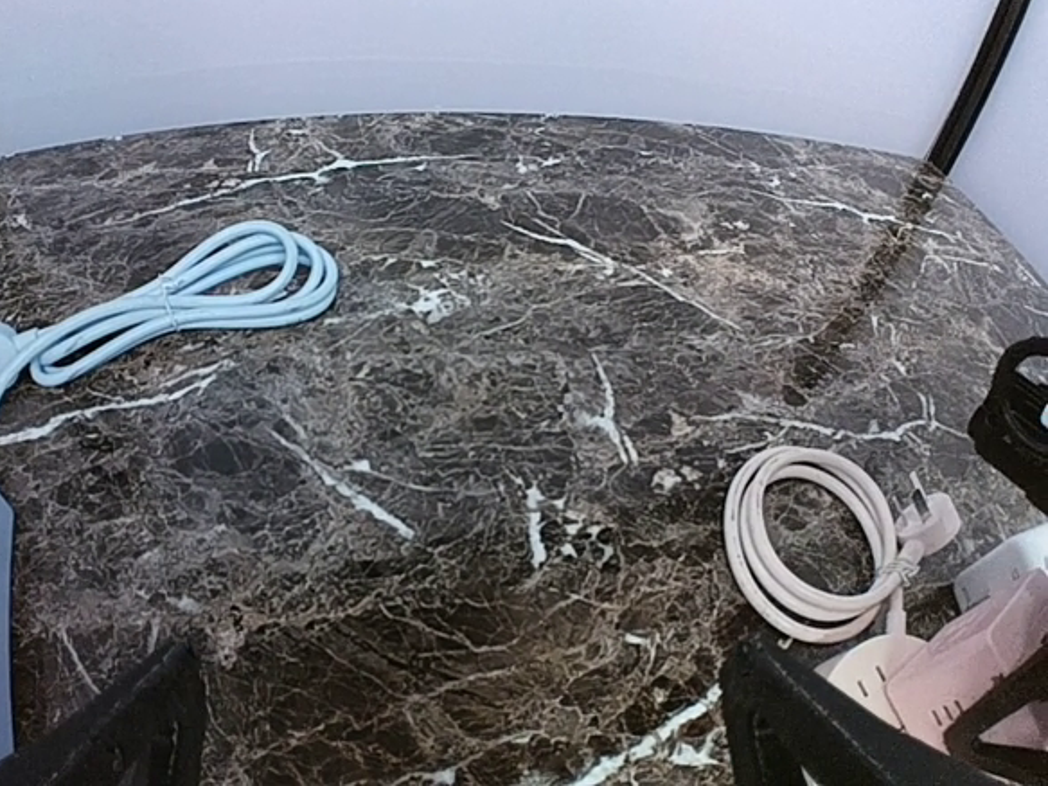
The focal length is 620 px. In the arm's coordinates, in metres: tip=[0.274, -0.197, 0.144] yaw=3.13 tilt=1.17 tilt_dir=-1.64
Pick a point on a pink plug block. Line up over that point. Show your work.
Pink plug block: pixel (933, 678)
Going straight down, the gripper lands at: (425, 761)
Offset right in the picture ≈ 0.179 m
Offset up in the picture ≈ -0.003 m
Picture right, in the arm's axes = (cos(yaw), sin(yaw)) = (cos(3.13), sin(3.13)) = (-1.000, 0.012)
Picture up, in the arm's axes = (-sin(yaw), cos(yaw)) = (-0.012, -1.000)
Move = offset right * picture right + offset up * picture up = 0.179 * (-1.000, 0.012) + (-0.003) * (-0.012, -1.000) = (-0.179, 0.005) m
New position = tip + move = (0.274, -0.197) + (-0.179, 0.005) = (0.095, -0.192) m
Distance to move = sqrt((-0.179)^2 + 0.005^2) = 0.179 m
Already lined up (within 0.02 m)? 0.179 >= 0.02, so no
